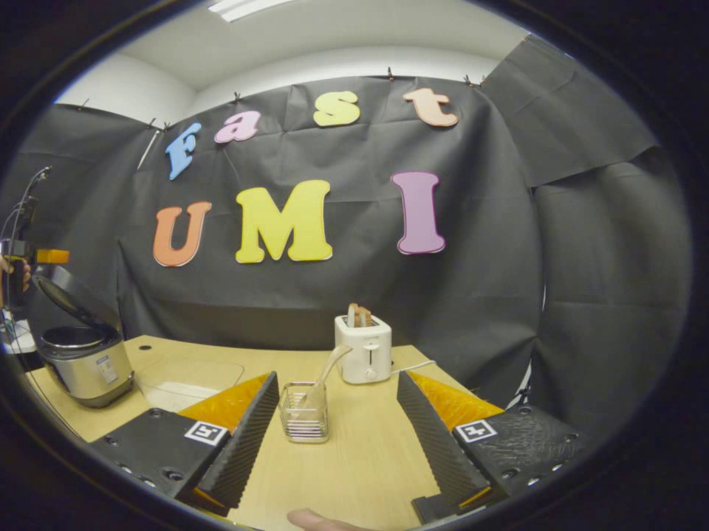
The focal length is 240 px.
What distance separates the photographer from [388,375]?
55.6 centimetres

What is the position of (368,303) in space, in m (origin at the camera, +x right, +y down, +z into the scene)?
(0.046, 0.137, 0.777)

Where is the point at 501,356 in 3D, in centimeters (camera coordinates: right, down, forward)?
(51.9, 33.6, 67.6)

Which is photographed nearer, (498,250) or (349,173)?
(498,250)

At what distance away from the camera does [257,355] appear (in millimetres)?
723

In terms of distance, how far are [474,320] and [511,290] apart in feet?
0.58

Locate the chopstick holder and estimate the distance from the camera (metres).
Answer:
[303,411], 0.293 metres

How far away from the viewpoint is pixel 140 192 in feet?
2.91

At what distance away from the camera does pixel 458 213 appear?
764 millimetres

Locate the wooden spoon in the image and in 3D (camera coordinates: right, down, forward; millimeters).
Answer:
(327, 372), at (-43, 207, 378)

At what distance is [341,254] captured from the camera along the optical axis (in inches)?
30.71

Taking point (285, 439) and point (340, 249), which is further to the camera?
point (340, 249)

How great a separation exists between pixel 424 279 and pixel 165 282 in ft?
3.34

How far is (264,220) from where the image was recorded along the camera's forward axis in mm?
818

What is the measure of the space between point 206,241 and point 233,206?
0.19 meters

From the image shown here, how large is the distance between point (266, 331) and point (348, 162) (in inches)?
29.45

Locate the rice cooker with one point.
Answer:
(83,363)

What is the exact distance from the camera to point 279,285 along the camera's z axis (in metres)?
0.79

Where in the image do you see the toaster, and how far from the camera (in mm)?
(365, 346), 532 mm

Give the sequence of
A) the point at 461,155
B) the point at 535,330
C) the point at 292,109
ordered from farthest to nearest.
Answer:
the point at 292,109 > the point at 461,155 > the point at 535,330

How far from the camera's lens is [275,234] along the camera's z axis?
2.647 ft
